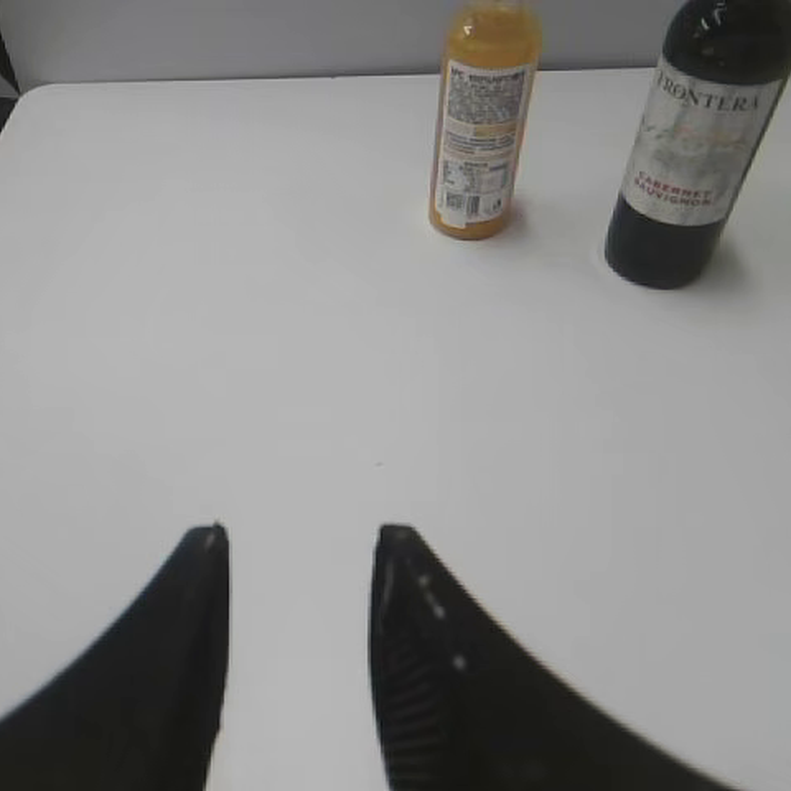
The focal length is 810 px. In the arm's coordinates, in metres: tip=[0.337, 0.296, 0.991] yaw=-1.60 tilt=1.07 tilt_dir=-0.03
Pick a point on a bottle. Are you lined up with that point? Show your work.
Bottle: at (730, 50)
Spot straight below the gripper: below the image
Error right in the image ≈ 0.184 m
Error up in the image ≈ 0.275 m
Image right, in the arm's axes = (cos(yaw), sin(yaw)) = (cos(-1.60), sin(-1.60)) = (-0.029, -1.000)
Image up, in the arm's axes = (-sin(yaw), cos(yaw)) = (1.000, -0.029)
Move = error right * image right + error up * image up = 0.184 * (-0.029, -1.000) + 0.275 * (1.000, -0.029) = (0.270, -0.192) m
Target = tip + move = (0.337, 0.296) + (0.270, -0.192) = (0.607, 0.104) m
Length of the move = sqrt(0.270^2 + (-0.192)^2) = 0.331 m
Lined up (within 0.02 m)? 0.331 >= 0.02, so no
